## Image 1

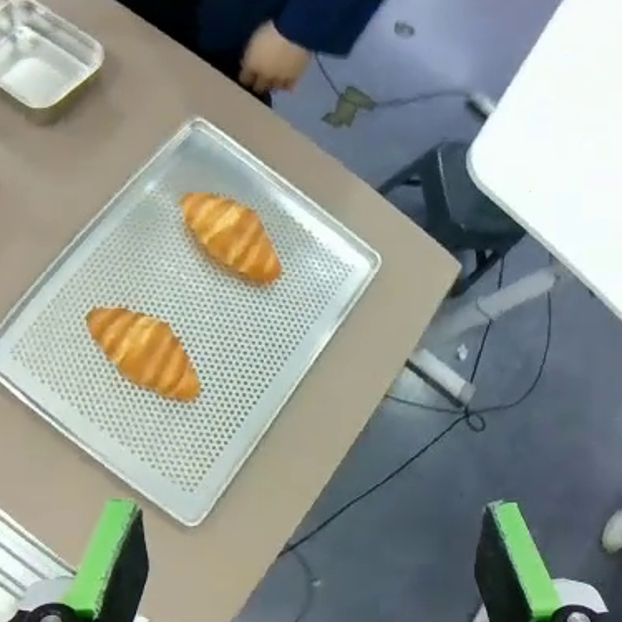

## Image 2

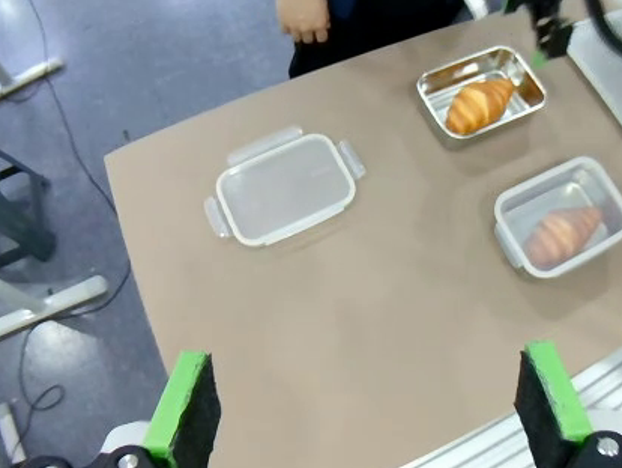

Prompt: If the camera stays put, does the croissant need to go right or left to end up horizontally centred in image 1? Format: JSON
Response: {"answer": "right"}

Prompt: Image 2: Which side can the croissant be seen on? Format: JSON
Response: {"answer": "right"}

